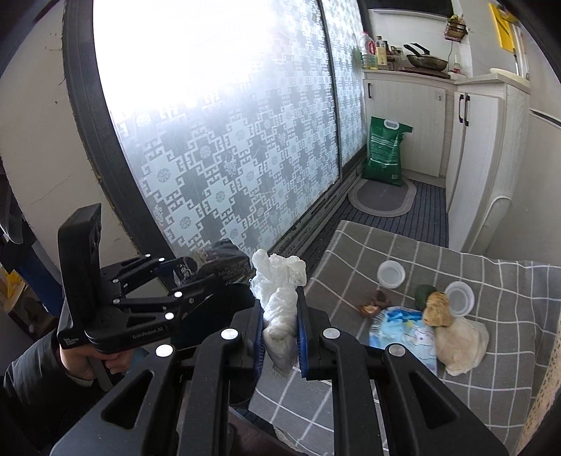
> What's the distance from my viewpoint to the spot at pixel (x=186, y=133) in cm?
36.9 cm.
> Tell me the distance from the viewpoint to the spot at pixel (x=313, y=315). Use cm.
9.3 cm.
> The spot at pixel (x=273, y=161) is less than 100 cm from camera, true? Return a boolean.
True
> What's the distance from my viewpoint to the spot at pixel (x=157, y=134) in cm?
32.0 cm.
